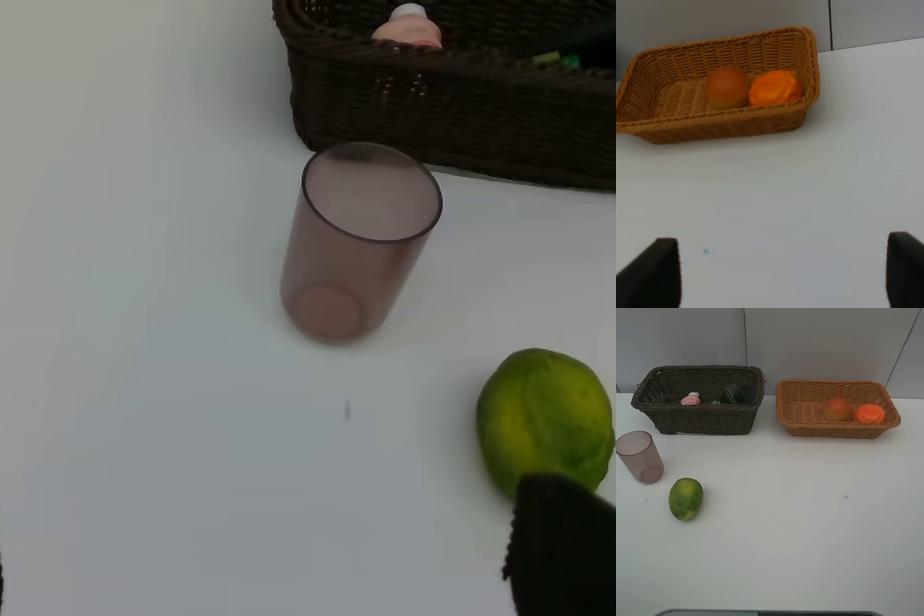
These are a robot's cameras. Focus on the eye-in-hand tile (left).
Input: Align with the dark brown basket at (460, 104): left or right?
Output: right
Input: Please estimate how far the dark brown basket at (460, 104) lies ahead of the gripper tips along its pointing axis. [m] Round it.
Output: 0.38
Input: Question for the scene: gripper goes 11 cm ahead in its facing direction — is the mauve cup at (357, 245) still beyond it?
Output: yes
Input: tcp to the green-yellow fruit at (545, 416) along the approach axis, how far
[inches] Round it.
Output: 8
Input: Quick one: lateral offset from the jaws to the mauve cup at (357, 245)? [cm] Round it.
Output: 5 to the right
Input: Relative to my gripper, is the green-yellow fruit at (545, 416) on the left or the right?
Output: right
